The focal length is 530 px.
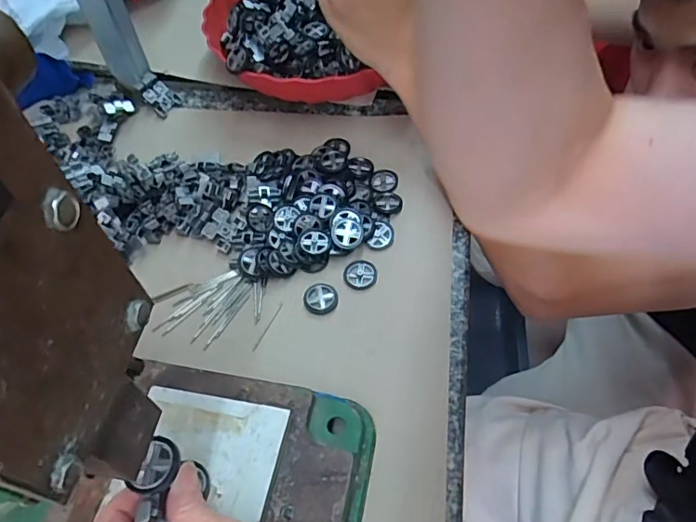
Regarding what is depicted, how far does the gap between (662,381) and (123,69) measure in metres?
0.780

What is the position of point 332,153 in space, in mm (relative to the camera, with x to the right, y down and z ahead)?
(-14, -100, 500)

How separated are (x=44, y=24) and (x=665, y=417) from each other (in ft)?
2.520

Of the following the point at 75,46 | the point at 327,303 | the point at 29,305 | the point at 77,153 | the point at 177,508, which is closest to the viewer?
the point at 29,305

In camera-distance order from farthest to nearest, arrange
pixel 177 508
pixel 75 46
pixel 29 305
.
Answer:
1. pixel 75 46
2. pixel 177 508
3. pixel 29 305

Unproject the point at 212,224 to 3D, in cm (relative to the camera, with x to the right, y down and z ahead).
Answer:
(-11.8, -3.2, 46.6)

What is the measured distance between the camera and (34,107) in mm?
588

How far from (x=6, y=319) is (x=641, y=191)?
0.247 m

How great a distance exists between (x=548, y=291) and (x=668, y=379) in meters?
0.410

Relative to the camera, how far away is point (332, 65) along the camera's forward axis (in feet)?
1.629

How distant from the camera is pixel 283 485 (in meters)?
0.314

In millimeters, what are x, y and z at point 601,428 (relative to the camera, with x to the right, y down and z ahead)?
(232, 153, 472)

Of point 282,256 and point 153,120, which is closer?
point 282,256

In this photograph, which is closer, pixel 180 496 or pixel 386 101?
pixel 180 496

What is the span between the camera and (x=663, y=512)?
31.6cm

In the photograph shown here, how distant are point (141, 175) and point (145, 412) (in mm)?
298

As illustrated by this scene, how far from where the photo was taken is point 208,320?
0.426 metres

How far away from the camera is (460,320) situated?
415mm

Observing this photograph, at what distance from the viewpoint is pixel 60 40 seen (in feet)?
2.031

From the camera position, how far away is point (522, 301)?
459mm

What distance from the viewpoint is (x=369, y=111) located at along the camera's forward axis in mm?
557

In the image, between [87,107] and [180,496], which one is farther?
[87,107]

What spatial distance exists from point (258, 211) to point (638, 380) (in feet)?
1.961
